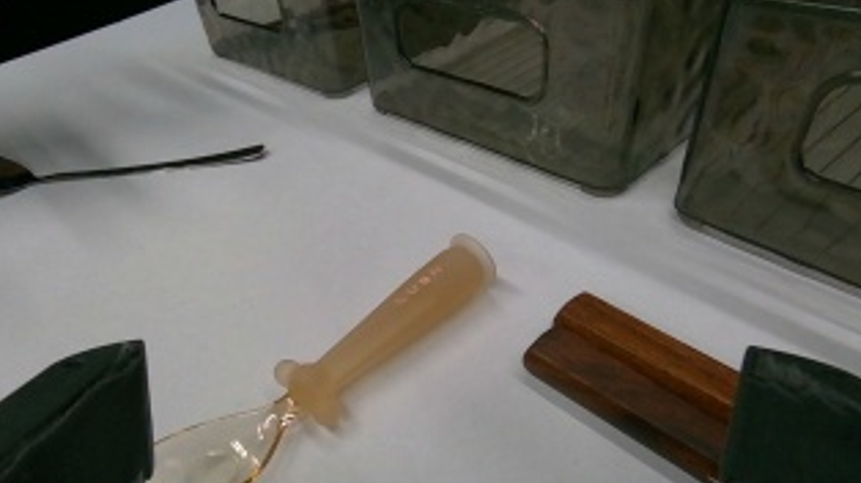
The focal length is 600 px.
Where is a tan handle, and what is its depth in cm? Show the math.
Pixel: (459, 273)
Edge pixels: (295, 402), (490, 256)
Span in pixels = sqrt((490 - 295)^2 + (402 - 256)^2) = 244 px
Physical span: about 8.0 cm
Distance from the camera = focal length * physical span / span in pixels = 600 * 8.0 / 244 = 19.7 cm
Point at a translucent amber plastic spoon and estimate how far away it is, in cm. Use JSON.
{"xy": [212, 459], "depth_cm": 17.5}
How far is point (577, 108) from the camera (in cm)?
22.0
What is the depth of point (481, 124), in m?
0.261
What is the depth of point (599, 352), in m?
0.168
